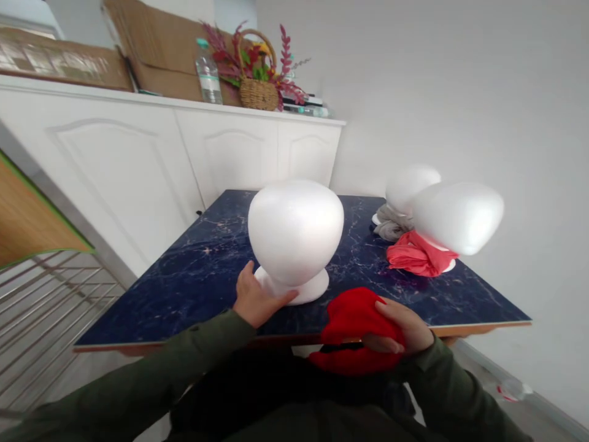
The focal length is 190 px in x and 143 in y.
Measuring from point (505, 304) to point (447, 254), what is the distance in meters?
0.189

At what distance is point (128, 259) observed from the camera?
3.427 feet

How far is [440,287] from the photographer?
1.380 feet

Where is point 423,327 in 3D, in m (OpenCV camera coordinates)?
(0.143, 0.157, 0.193)

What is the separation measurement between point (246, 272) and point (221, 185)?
2.517ft

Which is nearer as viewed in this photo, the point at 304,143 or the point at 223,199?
the point at 223,199

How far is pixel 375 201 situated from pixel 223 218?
71.2 centimetres

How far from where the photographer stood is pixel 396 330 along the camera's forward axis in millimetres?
187

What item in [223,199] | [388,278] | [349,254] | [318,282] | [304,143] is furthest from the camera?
[304,143]

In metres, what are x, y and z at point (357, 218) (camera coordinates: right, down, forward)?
(0.248, -0.012, 0.740)

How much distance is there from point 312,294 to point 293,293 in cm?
8.1

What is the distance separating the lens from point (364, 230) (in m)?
0.667

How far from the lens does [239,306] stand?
0.297m

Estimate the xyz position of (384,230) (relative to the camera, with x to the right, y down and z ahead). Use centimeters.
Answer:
(29.3, 4.2, 59.4)

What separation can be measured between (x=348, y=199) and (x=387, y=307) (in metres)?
0.788

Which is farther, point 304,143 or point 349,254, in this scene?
point 304,143

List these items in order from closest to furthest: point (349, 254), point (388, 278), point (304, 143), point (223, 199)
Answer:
point (388, 278), point (349, 254), point (223, 199), point (304, 143)

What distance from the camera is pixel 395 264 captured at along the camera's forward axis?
460mm

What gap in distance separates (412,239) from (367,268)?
16.8cm

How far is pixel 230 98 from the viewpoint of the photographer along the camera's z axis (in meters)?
0.821

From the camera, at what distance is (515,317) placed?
0.348 metres

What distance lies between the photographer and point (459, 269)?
478 mm
